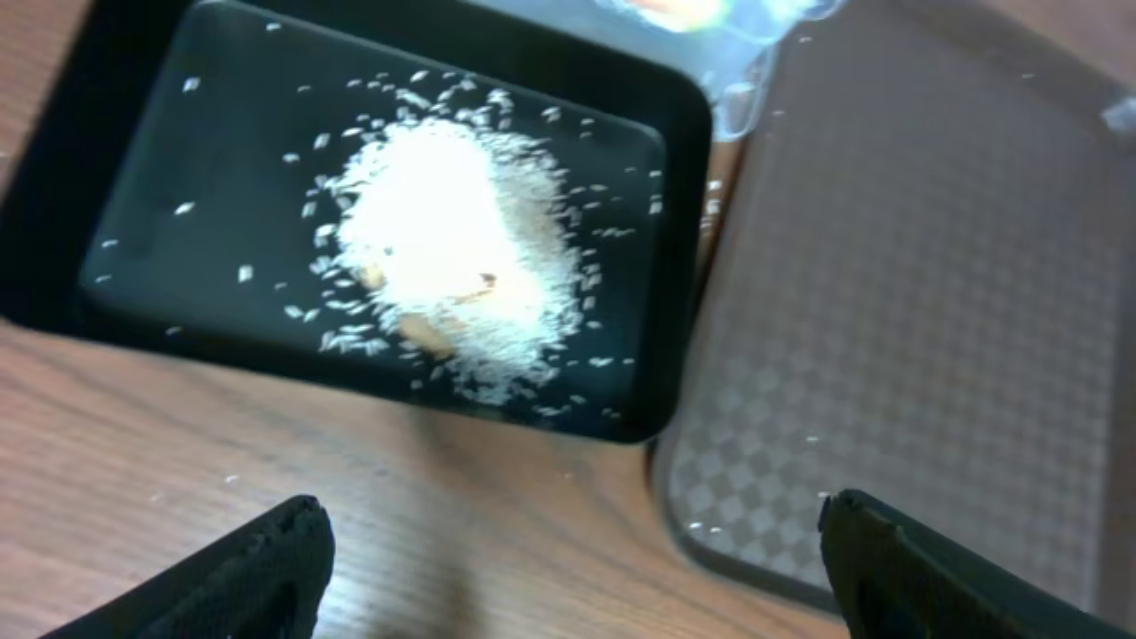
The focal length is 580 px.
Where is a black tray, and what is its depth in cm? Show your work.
Pixel: (144, 144)
Endpoints: (40, 125), (693, 254)
Apparent size = sqrt((693 - 40)**2 + (254 - 125)**2) = 666 px
Physical size ~ 27.5 cm
Distance = focal length * physical size / apparent size = 580 * 27.5 / 666 = 23.9 cm
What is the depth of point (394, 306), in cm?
26.8
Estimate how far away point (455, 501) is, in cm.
26.3
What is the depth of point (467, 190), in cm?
28.7
